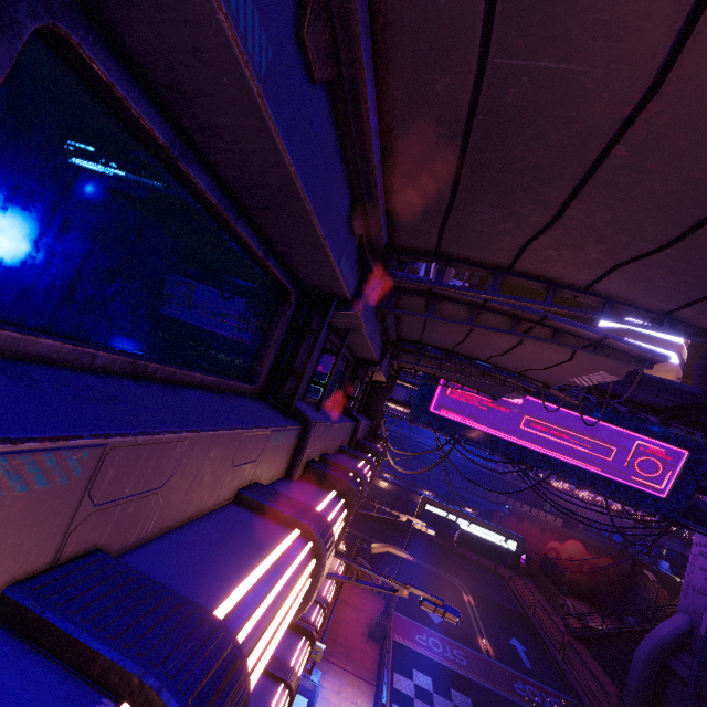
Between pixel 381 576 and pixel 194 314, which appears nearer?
pixel 194 314

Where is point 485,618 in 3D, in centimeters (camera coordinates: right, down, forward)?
(919, 1842, 2461)

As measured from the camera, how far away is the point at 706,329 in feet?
12.4

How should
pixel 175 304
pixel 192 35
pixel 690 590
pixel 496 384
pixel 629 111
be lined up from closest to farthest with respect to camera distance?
pixel 192 35, pixel 629 111, pixel 175 304, pixel 496 384, pixel 690 590

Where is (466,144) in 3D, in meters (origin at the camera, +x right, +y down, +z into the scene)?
(0.83, -1.54, 2.60)

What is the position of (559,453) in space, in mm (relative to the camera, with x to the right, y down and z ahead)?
(10828, 5254, 18578)

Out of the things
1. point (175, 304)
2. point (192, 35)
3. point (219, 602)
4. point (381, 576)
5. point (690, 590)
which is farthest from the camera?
point (690, 590)

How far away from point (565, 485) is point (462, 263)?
145 ft

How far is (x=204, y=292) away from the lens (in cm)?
288

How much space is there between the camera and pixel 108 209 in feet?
6.24

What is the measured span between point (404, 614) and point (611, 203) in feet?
81.8

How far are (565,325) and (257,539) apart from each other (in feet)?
16.0

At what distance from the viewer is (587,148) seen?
231cm

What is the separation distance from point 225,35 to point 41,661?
2358mm

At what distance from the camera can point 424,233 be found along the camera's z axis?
392cm

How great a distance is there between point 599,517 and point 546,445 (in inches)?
1102

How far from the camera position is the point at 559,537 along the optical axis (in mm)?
37781

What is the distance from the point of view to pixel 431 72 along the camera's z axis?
6.93ft

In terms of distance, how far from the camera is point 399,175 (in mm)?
3061

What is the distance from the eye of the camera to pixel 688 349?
67500mm

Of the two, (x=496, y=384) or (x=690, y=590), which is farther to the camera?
(x=690, y=590)

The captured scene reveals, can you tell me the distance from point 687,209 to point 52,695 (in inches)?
162

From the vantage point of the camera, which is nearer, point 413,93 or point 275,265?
point 413,93
